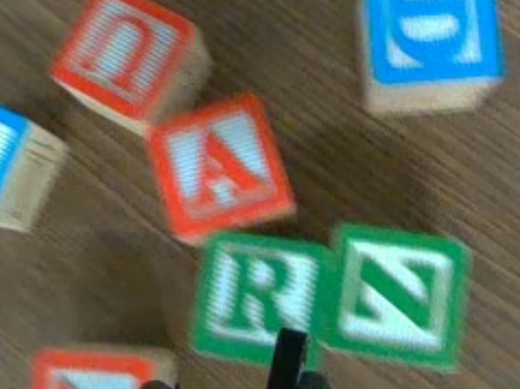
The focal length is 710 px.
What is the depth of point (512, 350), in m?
0.185
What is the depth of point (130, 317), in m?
0.204
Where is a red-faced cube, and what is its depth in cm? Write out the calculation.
Location: (221, 175)
Edges: (197, 109), (237, 225)
Span in pixels = √((237 − 197)² + (225 − 109)²) = 123 px
Physical span ≈ 3.1 cm
Depth = focal length × physical span ÷ span in pixels = 710 × 3.1 ÷ 123 = 17.9 cm
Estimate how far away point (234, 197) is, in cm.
17.4
